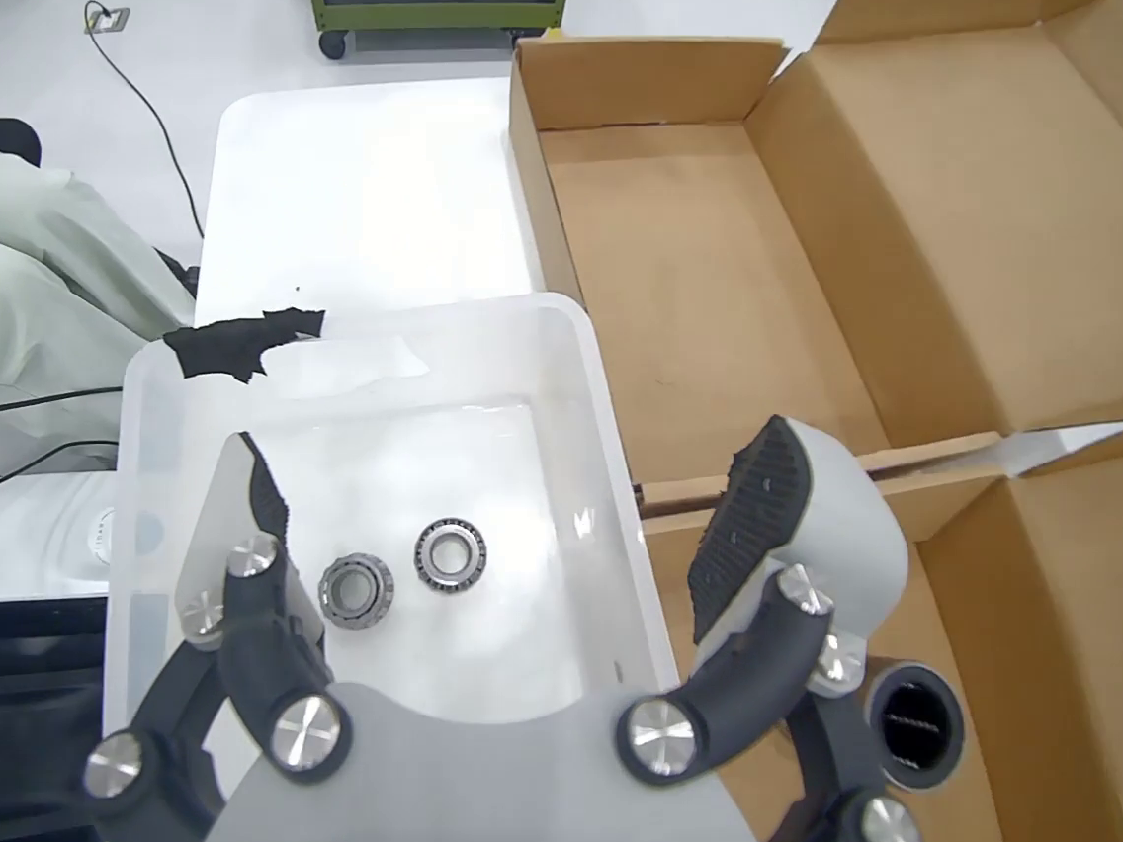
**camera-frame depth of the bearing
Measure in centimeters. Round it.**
~25 centimetres

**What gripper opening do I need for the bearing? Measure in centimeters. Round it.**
~4 centimetres

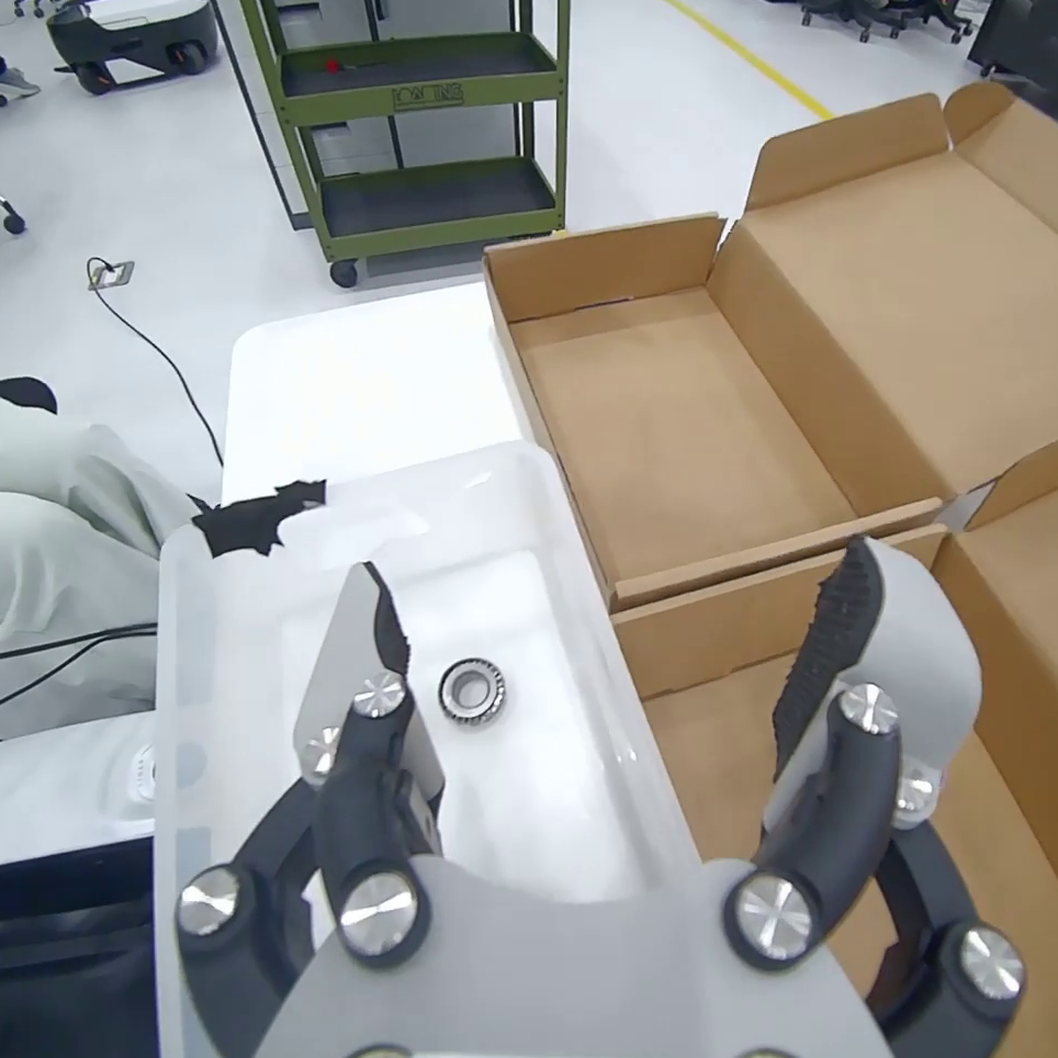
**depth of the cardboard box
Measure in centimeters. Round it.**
~28 centimetres

